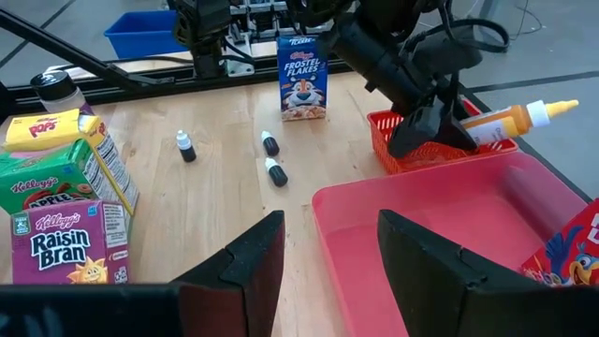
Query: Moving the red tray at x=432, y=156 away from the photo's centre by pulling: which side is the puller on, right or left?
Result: right
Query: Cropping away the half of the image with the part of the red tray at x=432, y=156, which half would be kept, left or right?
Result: left
